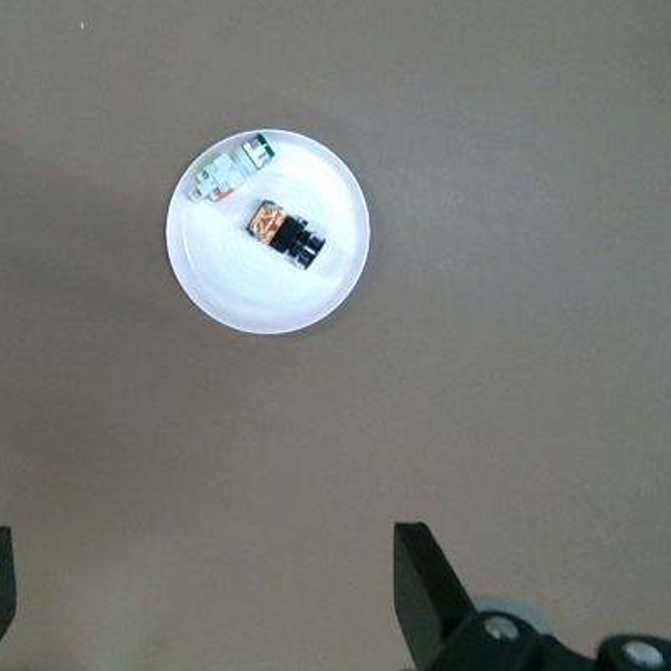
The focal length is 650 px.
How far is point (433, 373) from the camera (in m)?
0.611
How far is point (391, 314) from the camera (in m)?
0.606
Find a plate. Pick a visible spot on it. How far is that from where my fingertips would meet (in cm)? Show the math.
Where the fingertips would meet: at (203, 536), depth ≈ 16.4 cm
Plate: at (236, 277), depth ≈ 61.0 cm
Ahead = object depth - fingertip depth = 61.0 - 16.4 = 44.6 cm
Right of the fingertips ≈ 0.2 cm
Down from the fingertips ≈ -8.2 cm
Straight-line distance = sqrt(ahead^2 + right^2 + down^2) = sqrt(44.6^2 + 0.2^2 + (-8.2)^2) = 45.3 cm
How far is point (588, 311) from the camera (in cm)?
59.2
